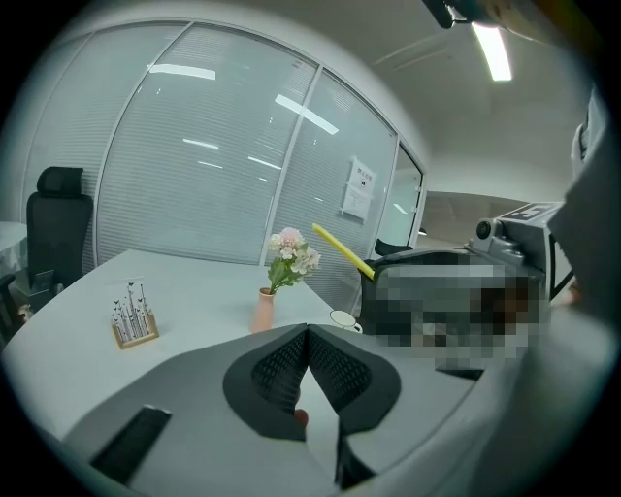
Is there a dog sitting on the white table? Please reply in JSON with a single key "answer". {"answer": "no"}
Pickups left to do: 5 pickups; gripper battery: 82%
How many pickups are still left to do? 5 pickups
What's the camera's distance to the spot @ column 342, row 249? About 124 millimetres
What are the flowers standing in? A pink vase
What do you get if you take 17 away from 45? 28
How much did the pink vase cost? I can't tell its price from the photo.
